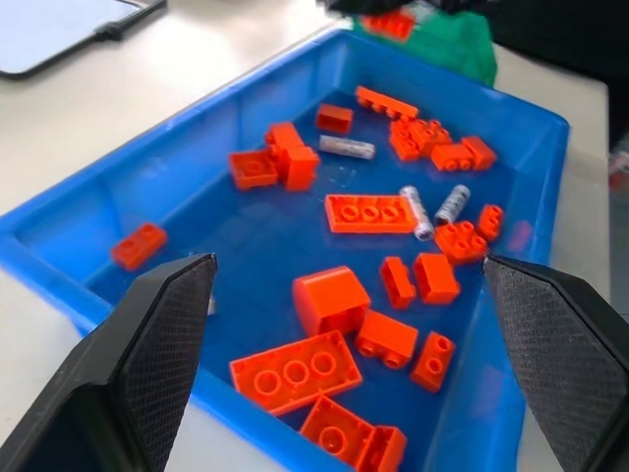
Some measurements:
Q: Relative to the surface at x=418, y=352, how far back does the surface at x=228, y=100 sit, in inches?
A: 1.6 inches
Q: Compute the depth of the surface at x=557, y=287 in camera coordinates. (Unit: inches)
A: 2.9 inches
Q: Could you estimate how far the surface at x=117, y=203 is from the camera, in inches?
A: 8.4 inches
Q: What's the length of the vector from the surface at x=304, y=391 to the surface at x=253, y=252, in inches?
A: 3.8 inches
